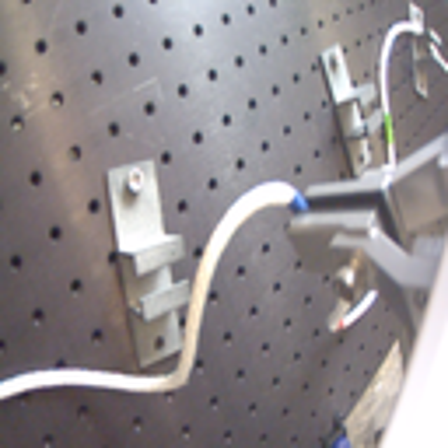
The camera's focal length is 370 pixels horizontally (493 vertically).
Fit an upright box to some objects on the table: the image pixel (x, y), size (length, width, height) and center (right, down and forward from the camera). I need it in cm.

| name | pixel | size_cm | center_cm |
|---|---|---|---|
| metal bracket | [145, 250] | [8.5, 3.0, 2.8] | [-3.9, 1.8, 19.5] |

